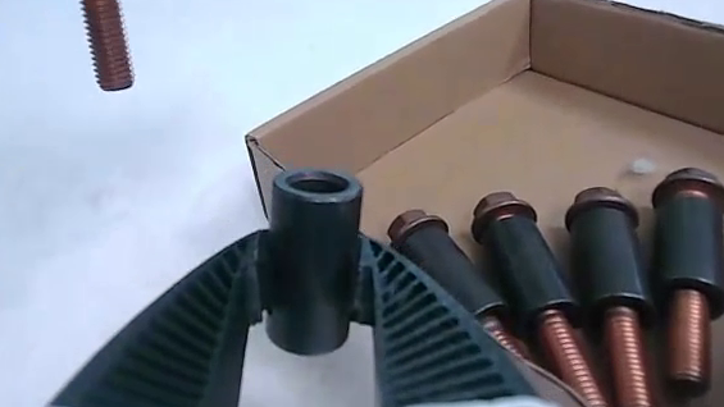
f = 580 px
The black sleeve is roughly 18mm across.
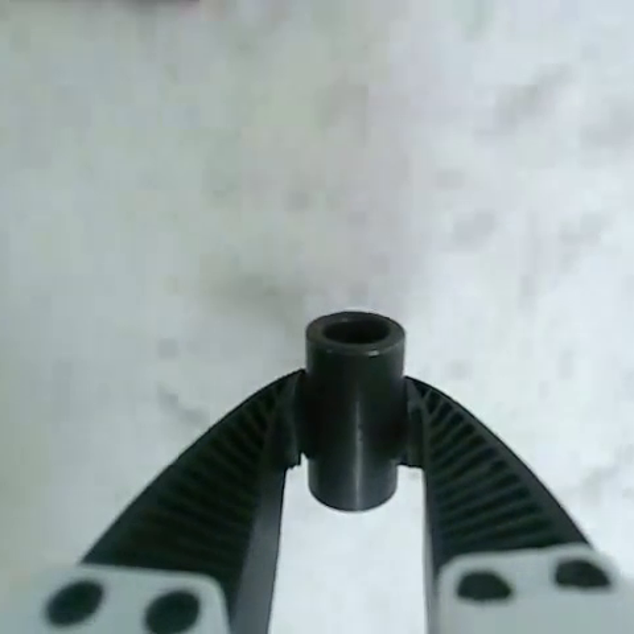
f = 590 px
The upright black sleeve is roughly 24mm across.
